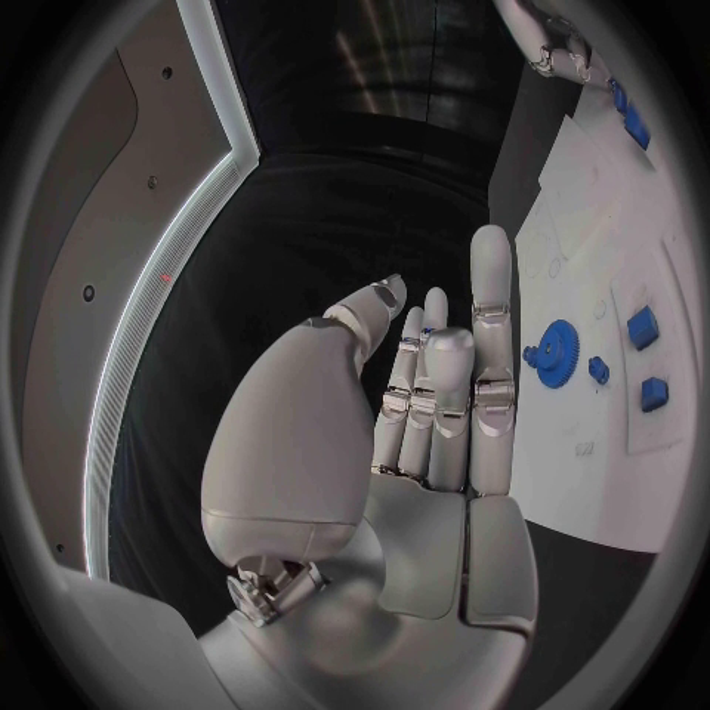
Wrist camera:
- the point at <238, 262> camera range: 86 cm
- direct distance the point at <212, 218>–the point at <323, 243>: 98 cm
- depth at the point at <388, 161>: 92 cm
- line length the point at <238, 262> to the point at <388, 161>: 91 cm
